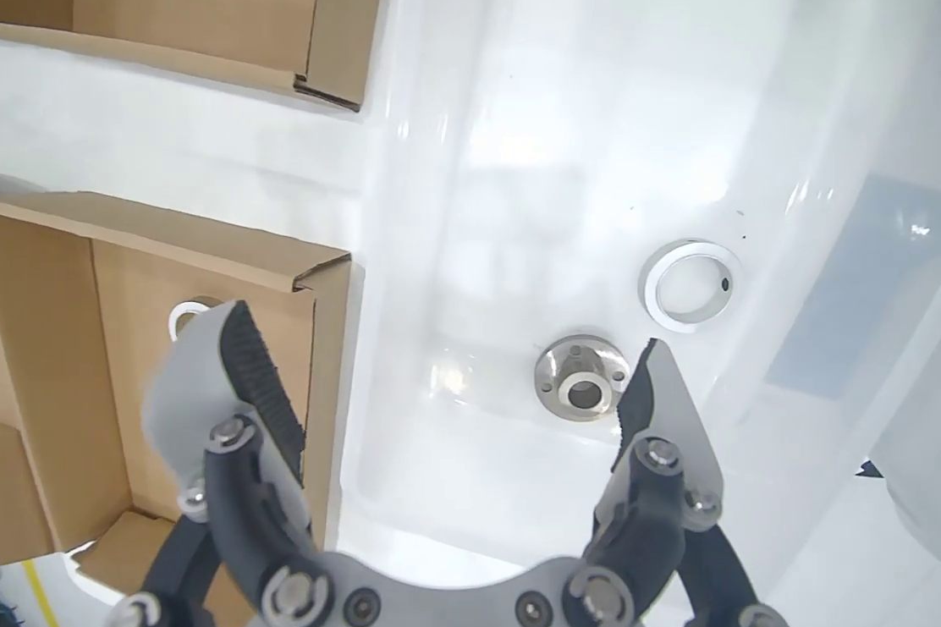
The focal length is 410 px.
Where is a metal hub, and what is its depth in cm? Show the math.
Pixel: (582, 376)
Edge pixels: (561, 417), (597, 337)
Size in pixels = √((597 − 561)² + (417 − 337)²) = 88 px
Actual size ≈ 5.1 cm
Depth = focal length × actual size ÷ size in pixels = 410 × 5.1 ÷ 88 = 23.8 cm
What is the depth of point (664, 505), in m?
0.072
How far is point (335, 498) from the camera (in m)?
0.323
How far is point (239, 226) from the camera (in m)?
0.260
